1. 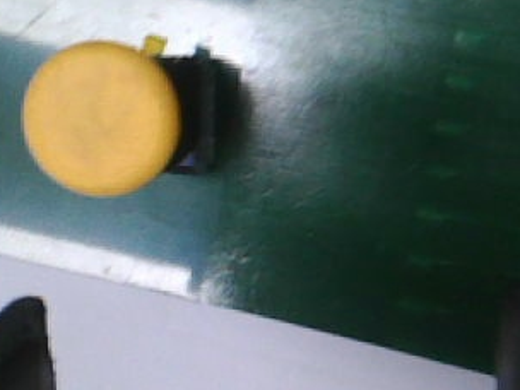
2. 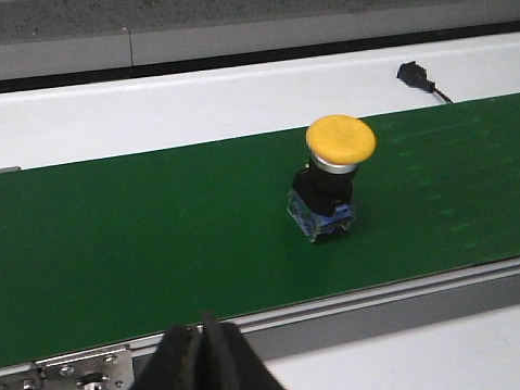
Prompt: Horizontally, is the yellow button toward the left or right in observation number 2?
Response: right

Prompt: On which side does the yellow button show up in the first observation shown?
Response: left

